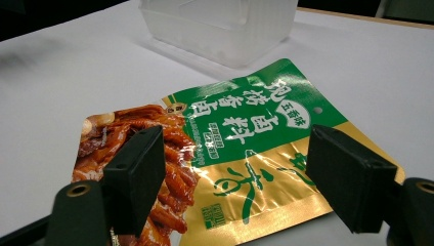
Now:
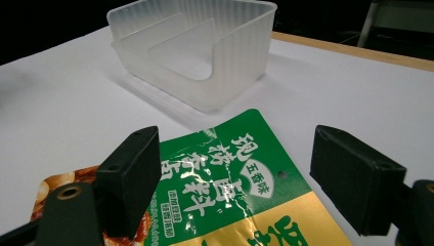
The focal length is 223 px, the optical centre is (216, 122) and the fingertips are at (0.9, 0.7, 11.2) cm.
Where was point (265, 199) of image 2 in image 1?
[302, 129]
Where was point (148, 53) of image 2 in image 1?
[179, 10]
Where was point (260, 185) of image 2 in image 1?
[296, 119]
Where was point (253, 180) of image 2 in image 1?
[289, 116]
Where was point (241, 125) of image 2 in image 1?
[273, 73]
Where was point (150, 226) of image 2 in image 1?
[195, 149]
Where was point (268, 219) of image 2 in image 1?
[307, 144]
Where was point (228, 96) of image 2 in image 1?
[257, 53]
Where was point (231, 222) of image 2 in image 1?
[271, 148]
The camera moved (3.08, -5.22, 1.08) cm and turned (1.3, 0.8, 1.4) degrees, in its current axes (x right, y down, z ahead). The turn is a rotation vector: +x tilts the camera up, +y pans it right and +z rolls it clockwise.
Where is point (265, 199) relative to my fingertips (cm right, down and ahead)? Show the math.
Same point in image 1: (302, 129)
Lens distortion: small
Corrected for the turn = (302, 129) rotated by (-1.3, -0.8, -1.4) degrees = (299, 132)
Disparity in y = 132 - 199 = -67 px
Pixels from centre = 132 - 122 = 10 px
Depth = (focal length * move down - pixels from centre * move ahead) / disparity = (223 * (-5.22) - 10 * 1.08) / (-67) = (-1164.06 - 10.8) / (-67) = -1174.86 / (-67) = 17.5 cm
Right of the camera = (x - centre x) * depth / focal length = (265 - 216) * 17.5 / 223 = 3.8 cm
Down from the camera = (y - centre y) * depth / focal length = (199 - 122) * 17.5 / 223 = 6.0 cm
Offset = (right, down, depth) - fingertips = (3.8, 6.0, 17.5) - (0.9, 0.7, 11.2) = (2.9, 5.3, 6.3) cm
Would closing now pinch that exact spot? no
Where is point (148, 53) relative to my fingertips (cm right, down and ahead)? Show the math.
Same point in image 1: (179, 10)
Lens distortion: small
Corrected for the turn = (179, 10) rotated by (-1.3, -0.8, -1.4) degrees = (174, 17)
Disparity in y = 17 - 53 = -36 px
Pixels from centre = 17 - 122 = -105 px
Depth = (focal length * move down - pixels from centre * move ahead) / disparity = (223 * (-5.22) - (-105) * 1.08) / (-36) = (-1164.06 - (-113.4)) / (-36) = -1050.66 / (-36) = 29.2 cm
Right of the camera = (x - centre x) * depth / focal length = (148 - 216) * 29.2 / 223 = -8.9 cm
Down from the camera = (y - centre y) * depth / focal length = (53 - 122) * 29.2 / 223 = -9.0 cm
Offset = (right, down, depth) - fingertips = (-8.9, -9.0, 29.2) - (0.9, 0.7, 11.2) = (-9.8, -9.7, 18.0) cm
Would closing now pinch that exact spot? no
